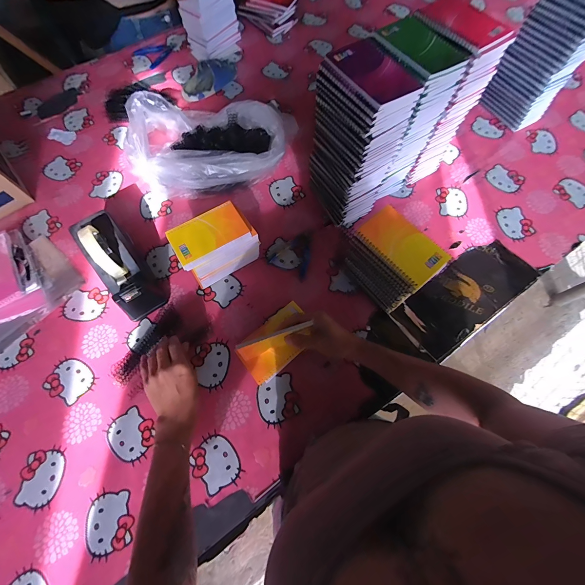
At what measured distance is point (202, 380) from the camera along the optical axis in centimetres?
54.0

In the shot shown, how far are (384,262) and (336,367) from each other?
0.21 metres

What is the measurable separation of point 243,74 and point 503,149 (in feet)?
2.43

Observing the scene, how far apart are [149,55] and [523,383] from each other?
2.05m

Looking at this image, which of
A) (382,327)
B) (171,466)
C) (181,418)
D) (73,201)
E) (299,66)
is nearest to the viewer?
(171,466)

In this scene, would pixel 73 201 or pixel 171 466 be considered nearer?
pixel 171 466

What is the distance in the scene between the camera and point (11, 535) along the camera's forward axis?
1.506 ft

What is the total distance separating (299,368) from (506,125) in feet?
2.76

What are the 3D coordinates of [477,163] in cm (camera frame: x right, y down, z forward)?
(46.5, -32.4, 74.0)

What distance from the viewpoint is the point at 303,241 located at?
646 mm

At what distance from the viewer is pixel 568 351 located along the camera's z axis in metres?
1.52

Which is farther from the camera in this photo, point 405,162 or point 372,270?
point 405,162

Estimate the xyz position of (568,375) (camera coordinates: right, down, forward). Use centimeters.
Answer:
(142.7, 42.8, 152.6)

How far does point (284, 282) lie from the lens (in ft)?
2.01

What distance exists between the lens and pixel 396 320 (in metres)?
0.58

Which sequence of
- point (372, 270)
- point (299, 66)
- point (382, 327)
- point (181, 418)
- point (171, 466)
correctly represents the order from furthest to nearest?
point (299, 66) → point (382, 327) → point (372, 270) → point (181, 418) → point (171, 466)

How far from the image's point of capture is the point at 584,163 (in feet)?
2.46

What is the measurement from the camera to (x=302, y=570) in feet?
0.70

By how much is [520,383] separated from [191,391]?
164.8 centimetres

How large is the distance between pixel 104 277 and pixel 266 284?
11.72 inches

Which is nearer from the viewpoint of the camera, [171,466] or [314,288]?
[171,466]

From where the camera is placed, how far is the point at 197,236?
0.52m

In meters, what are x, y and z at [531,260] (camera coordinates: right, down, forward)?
(0.521, -0.071, 0.644)
